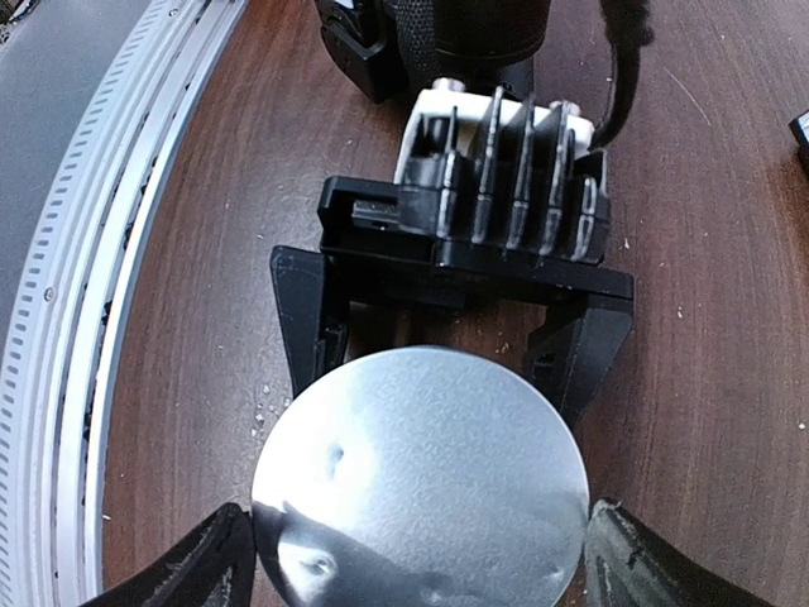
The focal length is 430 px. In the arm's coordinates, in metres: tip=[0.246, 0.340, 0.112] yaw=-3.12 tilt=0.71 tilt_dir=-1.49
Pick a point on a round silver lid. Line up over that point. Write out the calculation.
Round silver lid: at (422, 479)
Where the gripper would land: (417, 530)
Error right in the image ≈ 0.001 m
Error up in the image ≈ 0.013 m
Image right, in the arm's axes = (cos(yaw), sin(yaw)) = (cos(-3.12), sin(-3.12)) = (-1.000, -0.022)
Image up, in the arm's axes = (-sin(yaw), cos(yaw)) = (0.022, -1.000)
Move = error right * image right + error up * image up = 0.001 * (-1.000, -0.022) + 0.013 * (0.022, -1.000) = (-0.001, -0.013) m
New position = tip + move = (0.246, 0.340) + (-0.001, -0.013) = (0.245, 0.327) m
Length of the move = sqrt((-0.001)^2 + (-0.013)^2) = 0.013 m
Lined up already (within 0.02 m)? 0.013 < 0.02, so yes
